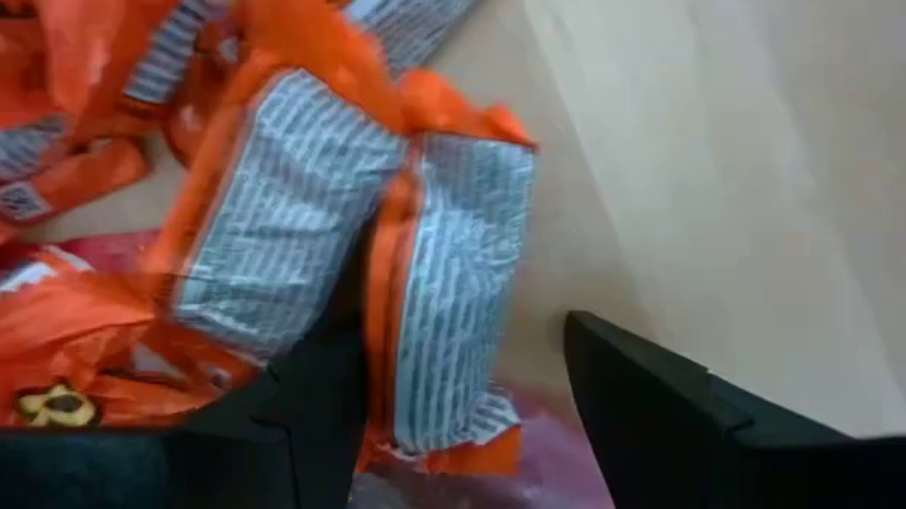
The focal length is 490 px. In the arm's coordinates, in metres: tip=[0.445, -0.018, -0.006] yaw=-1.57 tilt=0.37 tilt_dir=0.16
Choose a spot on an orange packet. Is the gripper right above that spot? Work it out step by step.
Orange packet: at (425, 252)
Where the gripper would land: (475, 324)
Gap right in the image ≈ -0.009 m
Gap up in the image ≈ 0.016 m
Image right, in the arm's axes = (cos(yaw), sin(yaw)) = (cos(-1.57), sin(-1.57)) = (0.001, -1.000)
Image up, in the arm's axes = (-sin(yaw), cos(yaw)) = (1.000, 0.001)
Move = gap right · image right + gap up · image up = -0.009 · (0.001, -1.000) + 0.016 · (1.000, 0.001) = (0.016, 0.009) m
New position = tip + move = (0.445, -0.018) + (0.016, 0.009) = (0.461, -0.009) m
Length of the move = √(0.016² + 0.009²) = 0.018 m
Lined up (within 0.02 m)? 0.018 < 0.02, so yes
